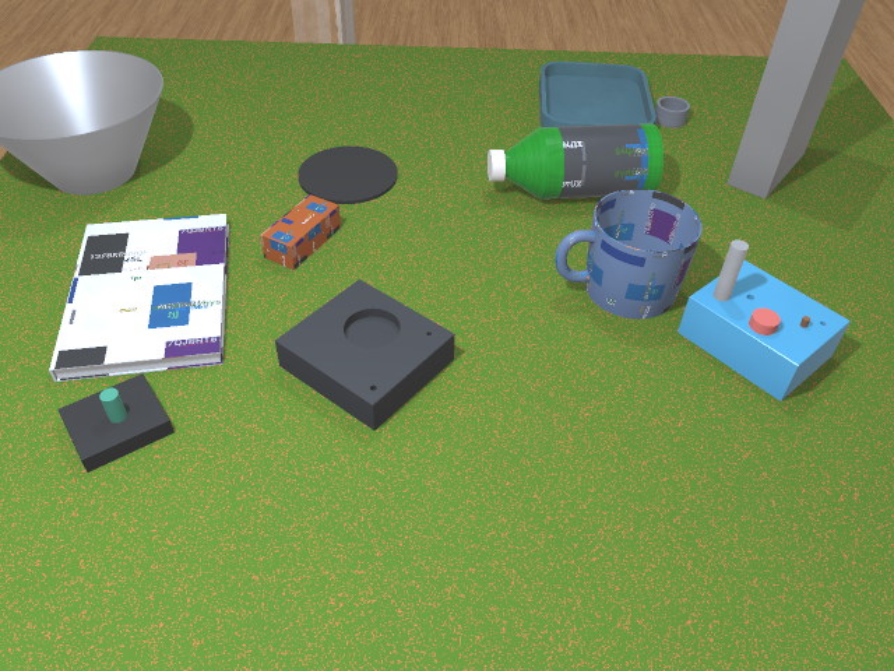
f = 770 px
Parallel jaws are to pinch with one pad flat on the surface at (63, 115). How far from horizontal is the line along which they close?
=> roughly 28°
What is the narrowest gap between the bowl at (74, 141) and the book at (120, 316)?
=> roughly 0.056 m
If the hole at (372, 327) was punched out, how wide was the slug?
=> roughly 0.044 m
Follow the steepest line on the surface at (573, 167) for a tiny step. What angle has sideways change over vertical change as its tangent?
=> roughly 25°
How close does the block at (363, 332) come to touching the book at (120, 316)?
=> roughly 0.044 m
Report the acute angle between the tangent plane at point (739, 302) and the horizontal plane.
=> roughly 1°
